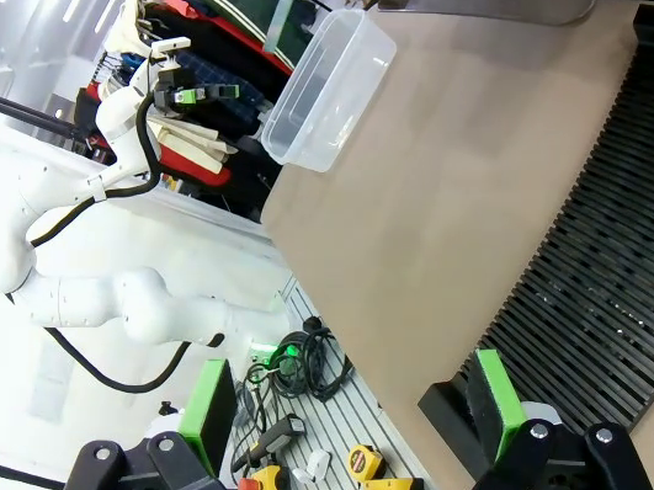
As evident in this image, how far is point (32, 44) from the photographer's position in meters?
3.185

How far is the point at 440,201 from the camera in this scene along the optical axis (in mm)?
569

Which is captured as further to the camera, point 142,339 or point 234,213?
point 234,213

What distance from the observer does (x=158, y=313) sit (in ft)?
2.882

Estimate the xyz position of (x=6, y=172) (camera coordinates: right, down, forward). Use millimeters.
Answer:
(-1379, -300, 1548)

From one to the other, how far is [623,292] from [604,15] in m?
0.341

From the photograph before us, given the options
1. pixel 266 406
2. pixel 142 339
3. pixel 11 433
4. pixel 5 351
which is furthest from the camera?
pixel 11 433

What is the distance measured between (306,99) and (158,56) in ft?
1.065

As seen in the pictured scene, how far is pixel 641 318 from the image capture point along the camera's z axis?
287mm

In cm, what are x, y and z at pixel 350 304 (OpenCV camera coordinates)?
(3.5, 9.0, 66.3)

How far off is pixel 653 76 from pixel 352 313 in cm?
50.2

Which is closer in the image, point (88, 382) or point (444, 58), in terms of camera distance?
point (444, 58)

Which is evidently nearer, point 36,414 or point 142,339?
point 142,339

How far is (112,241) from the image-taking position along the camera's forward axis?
73.86 inches

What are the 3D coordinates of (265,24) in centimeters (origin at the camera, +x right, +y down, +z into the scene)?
(-26.0, -90.6, 166.6)

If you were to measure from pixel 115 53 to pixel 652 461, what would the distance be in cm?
223.9

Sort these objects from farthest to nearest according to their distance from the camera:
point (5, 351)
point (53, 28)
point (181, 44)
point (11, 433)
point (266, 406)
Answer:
point (53, 28) > point (11, 433) > point (5, 351) > point (266, 406) > point (181, 44)

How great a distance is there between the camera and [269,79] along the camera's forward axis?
6.053 ft

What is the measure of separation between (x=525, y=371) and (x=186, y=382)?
7.394ft

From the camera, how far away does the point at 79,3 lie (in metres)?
3.417

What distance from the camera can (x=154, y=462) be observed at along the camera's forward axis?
0.099 m

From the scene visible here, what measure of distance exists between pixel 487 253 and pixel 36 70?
4.533 meters

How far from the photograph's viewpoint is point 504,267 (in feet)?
1.472
